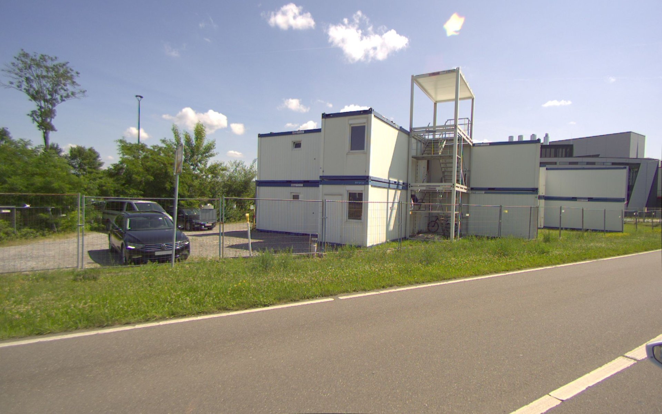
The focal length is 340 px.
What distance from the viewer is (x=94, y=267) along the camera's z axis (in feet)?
28.6

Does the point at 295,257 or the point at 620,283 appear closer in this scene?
the point at 620,283

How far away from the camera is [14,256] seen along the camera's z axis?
10.4 m

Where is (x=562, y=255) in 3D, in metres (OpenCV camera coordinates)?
(7.04, 1.35, 10.44)

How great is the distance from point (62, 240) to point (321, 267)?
13535 mm

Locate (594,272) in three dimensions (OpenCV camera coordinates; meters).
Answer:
(6.30, 1.45, 8.18)

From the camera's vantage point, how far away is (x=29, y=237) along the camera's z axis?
16.1 m

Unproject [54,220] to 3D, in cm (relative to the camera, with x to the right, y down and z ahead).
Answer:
(-1607, 63, 1954)

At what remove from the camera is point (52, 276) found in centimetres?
701

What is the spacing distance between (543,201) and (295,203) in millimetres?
26671

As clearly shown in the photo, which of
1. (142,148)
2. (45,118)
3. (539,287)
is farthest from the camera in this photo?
(45,118)

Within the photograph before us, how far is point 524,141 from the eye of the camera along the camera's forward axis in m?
19.7

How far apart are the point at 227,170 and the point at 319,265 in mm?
27914

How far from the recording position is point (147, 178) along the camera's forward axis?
2456cm

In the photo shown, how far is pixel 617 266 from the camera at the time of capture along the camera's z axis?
8.98m

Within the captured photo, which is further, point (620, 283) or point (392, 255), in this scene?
point (392, 255)

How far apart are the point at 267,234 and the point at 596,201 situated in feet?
101

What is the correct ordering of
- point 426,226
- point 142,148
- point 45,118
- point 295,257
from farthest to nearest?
1. point 45,118
2. point 142,148
3. point 426,226
4. point 295,257

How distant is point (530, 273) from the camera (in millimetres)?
7872

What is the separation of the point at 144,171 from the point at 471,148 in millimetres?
22153

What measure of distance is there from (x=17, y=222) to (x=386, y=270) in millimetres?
21764

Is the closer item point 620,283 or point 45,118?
point 620,283

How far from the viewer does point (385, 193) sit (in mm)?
15960
